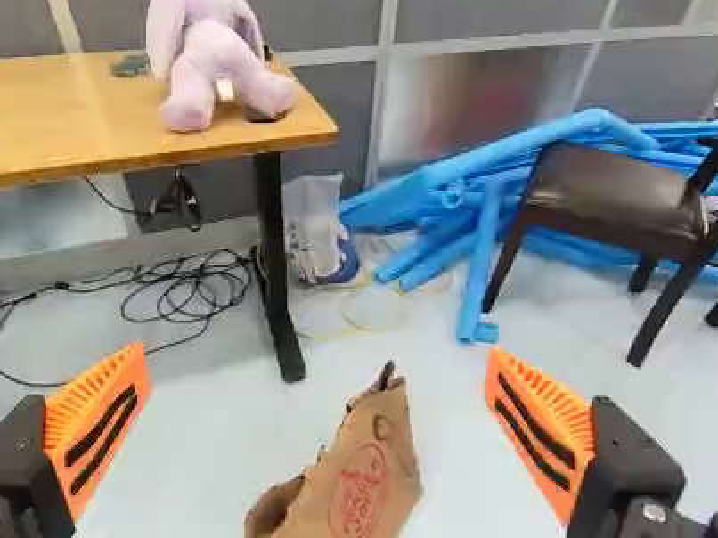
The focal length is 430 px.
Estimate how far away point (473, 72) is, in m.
1.48
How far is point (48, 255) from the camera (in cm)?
138.7
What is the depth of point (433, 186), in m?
1.22
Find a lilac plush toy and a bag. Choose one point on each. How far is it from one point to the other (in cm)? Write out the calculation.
Lilac plush toy: at (200, 57), depth ~ 70.2 cm
Bag: at (359, 506), depth ~ 77.9 cm
Difference in the image plane ~ 82.9 cm
Depth difference = 77.9 - 70.2 = 7.7 cm
Distance = sqrt(difference in the image plane**2 + depth difference**2) = sqrt(82.9**2 + 7.7**2) = 83.3 cm
